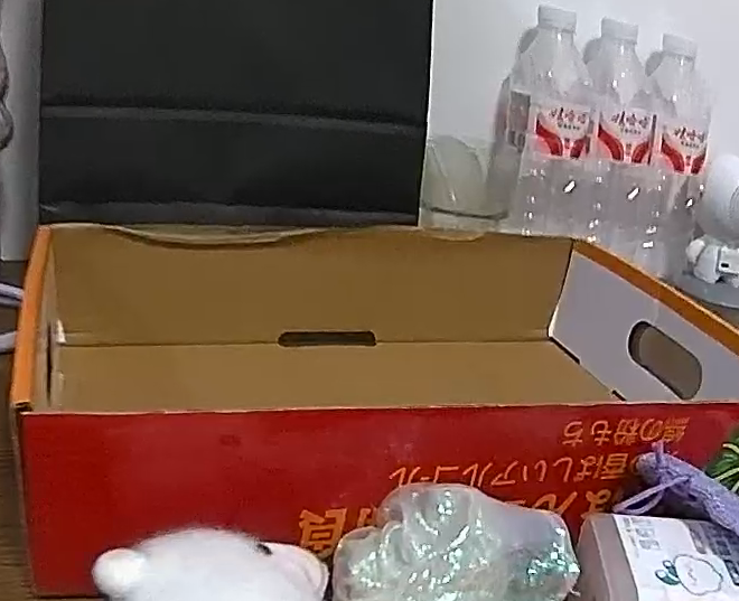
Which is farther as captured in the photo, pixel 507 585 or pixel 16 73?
pixel 16 73

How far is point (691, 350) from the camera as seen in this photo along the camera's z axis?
0.422 meters

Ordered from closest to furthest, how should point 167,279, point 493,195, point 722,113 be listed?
point 167,279, point 493,195, point 722,113

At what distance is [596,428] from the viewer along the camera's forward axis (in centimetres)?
29.0

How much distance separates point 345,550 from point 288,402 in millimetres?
170

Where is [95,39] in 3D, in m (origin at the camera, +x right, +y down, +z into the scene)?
(-0.162, -0.168, 0.488)

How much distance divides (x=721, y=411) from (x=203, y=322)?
0.283 metres

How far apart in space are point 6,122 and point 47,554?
0.376 metres

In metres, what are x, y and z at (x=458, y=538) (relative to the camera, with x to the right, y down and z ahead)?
(0.027, 0.067, 0.234)

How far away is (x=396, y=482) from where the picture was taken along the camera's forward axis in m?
0.268

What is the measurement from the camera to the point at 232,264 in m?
0.460

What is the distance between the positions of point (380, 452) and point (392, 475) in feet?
0.035

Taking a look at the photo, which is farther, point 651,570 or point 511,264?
point 511,264

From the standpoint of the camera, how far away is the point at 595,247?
0.508 metres

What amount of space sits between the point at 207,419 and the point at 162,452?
0.017 m

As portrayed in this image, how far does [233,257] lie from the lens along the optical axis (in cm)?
45.9

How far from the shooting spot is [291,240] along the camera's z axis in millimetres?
468

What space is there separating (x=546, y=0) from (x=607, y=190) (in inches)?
6.53

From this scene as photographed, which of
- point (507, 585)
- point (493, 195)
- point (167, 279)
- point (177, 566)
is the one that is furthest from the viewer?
point (493, 195)

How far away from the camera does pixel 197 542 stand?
0.215m

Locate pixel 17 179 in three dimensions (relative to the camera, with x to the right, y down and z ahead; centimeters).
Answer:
(-26.1, -9.8, 59.0)

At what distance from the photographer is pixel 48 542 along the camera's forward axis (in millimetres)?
235

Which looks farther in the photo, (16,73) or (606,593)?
(16,73)
